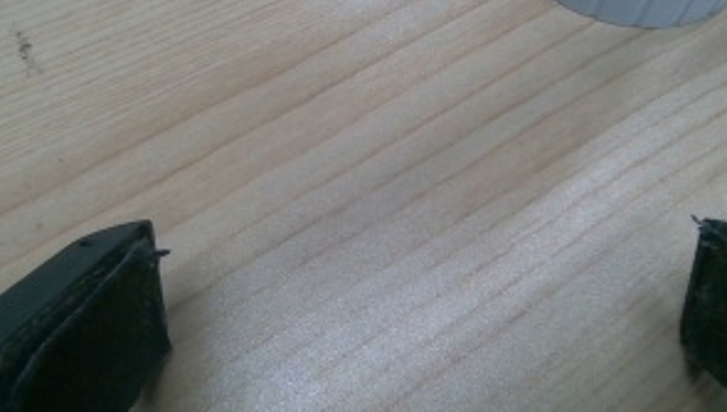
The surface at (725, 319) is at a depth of 7.6 cm.
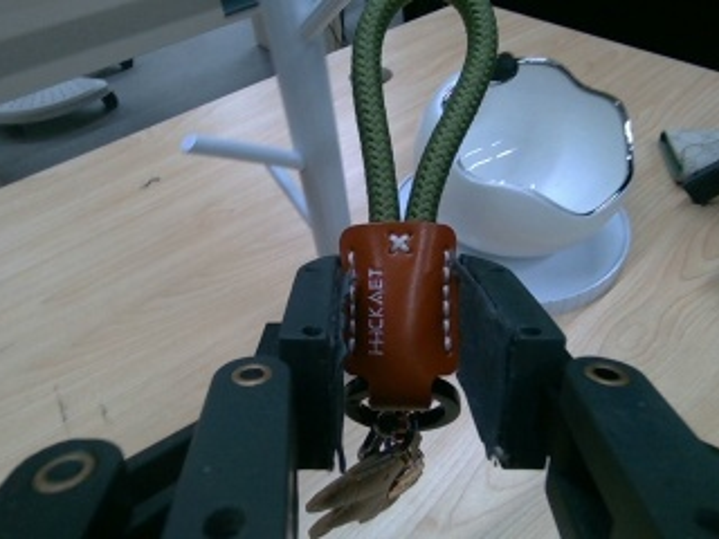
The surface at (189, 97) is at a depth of 246.2 cm.
